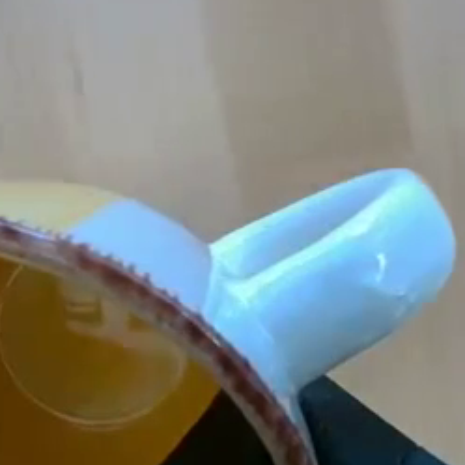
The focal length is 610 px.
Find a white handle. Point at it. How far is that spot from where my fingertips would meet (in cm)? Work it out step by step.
Where the fingertips would meet: pixel (274, 392), depth: about 11.0 cm
White handle: pixel (331, 269), depth: about 9.4 cm
Ahead = object depth - fingertip depth = 9.4 - 11.0 = -1.6 cm
Right of the fingertips: about 0.7 cm
Down from the fingertips: about -2.2 cm
Total distance = sqrt(ahead^2 + right^2 + down^2) = sqrt((-1.6)^2 + 0.7^2 + (-2.2)^2) = 2.8 cm
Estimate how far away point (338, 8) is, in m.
0.152
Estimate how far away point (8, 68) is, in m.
0.154
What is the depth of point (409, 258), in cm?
9.7
